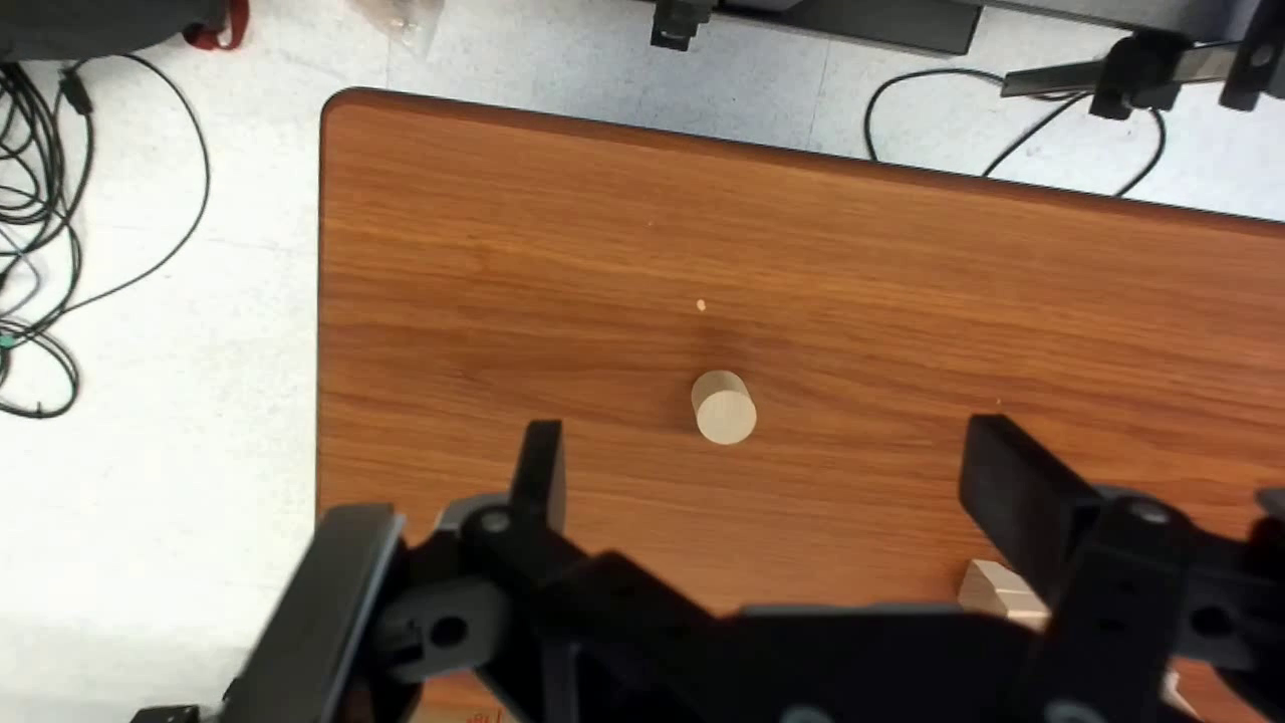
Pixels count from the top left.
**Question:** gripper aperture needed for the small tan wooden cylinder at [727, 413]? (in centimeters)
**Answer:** Looks like 2.9 centimeters.

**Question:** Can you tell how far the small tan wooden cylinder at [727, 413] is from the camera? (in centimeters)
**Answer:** Close to 35.9 centimeters.

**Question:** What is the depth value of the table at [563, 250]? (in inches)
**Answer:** Approximately 14.7 inches.

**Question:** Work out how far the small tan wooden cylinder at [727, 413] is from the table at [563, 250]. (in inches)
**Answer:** Around 4.6 inches.

